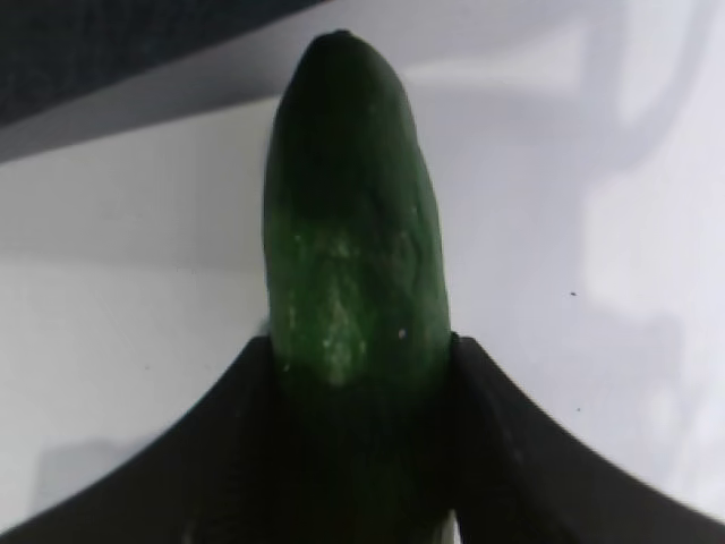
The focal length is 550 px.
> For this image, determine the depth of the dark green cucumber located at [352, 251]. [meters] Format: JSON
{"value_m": 0.089}
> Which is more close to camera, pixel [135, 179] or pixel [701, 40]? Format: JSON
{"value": "pixel [135, 179]"}
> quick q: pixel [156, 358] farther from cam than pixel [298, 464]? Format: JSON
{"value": true}
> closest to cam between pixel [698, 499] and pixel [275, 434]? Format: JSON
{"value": "pixel [275, 434]"}
